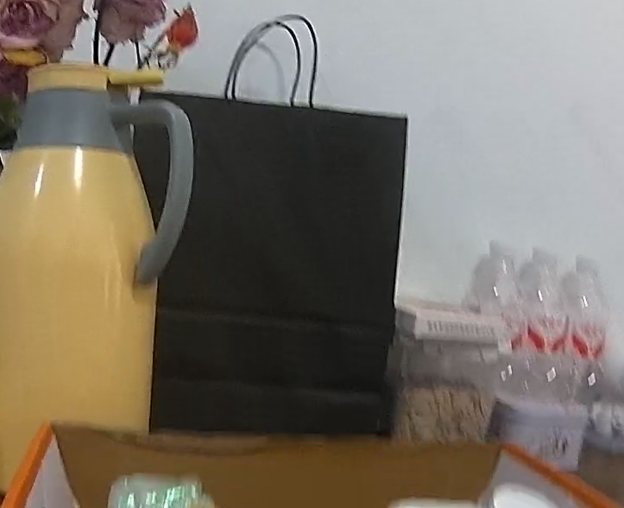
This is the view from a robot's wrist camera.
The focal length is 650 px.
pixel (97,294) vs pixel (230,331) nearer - pixel (97,294)
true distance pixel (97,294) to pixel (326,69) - 409 mm
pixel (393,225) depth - 598 mm
